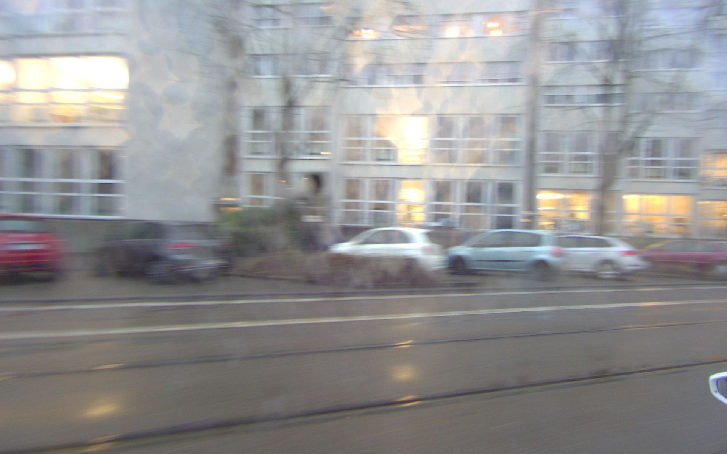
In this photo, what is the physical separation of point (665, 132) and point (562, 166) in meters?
7.68

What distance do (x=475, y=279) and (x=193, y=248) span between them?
709 cm

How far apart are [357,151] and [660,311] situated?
22817 millimetres

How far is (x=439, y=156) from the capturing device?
86.9 ft

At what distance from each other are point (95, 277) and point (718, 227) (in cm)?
3652

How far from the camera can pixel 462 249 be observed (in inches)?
500

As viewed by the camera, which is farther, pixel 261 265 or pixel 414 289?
pixel 261 265

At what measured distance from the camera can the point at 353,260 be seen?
9.69m

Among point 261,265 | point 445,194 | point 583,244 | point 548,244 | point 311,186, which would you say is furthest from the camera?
point 311,186

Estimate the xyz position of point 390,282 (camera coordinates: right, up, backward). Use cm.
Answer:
(60, -126, -916)

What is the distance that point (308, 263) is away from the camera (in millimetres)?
9830

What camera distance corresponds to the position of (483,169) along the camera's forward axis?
22.0 meters

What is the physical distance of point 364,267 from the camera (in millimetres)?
9391

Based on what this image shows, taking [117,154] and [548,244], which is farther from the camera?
[117,154]

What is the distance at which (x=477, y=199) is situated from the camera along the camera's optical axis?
2208 cm

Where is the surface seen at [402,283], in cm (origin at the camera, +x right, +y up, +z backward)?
(89, -127, -917)

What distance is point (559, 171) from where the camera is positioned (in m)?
25.2

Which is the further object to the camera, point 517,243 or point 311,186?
point 311,186

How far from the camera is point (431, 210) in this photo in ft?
73.7

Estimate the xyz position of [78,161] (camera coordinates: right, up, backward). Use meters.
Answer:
(-12.09, 2.75, -15.67)

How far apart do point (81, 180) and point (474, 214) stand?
1956 centimetres

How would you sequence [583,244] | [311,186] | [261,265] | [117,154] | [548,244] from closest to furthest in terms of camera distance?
[261,265], [548,244], [583,244], [117,154], [311,186]

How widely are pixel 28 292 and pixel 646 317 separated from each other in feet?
40.7
